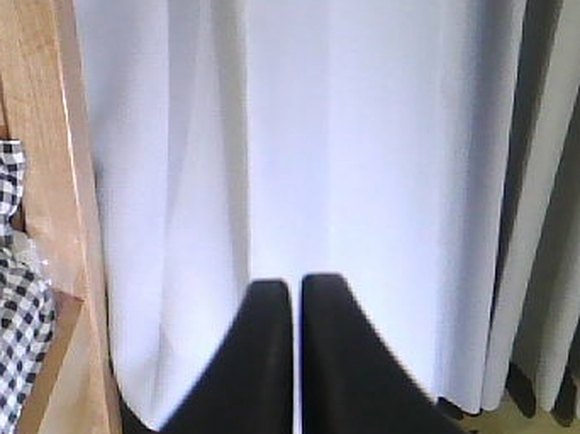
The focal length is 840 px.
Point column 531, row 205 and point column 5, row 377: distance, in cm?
67.5cm
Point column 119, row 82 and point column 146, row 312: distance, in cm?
27.3cm
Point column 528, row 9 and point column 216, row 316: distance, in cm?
50.5cm
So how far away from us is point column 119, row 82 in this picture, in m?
0.897m
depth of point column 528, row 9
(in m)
0.951m
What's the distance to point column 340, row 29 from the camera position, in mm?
860mm
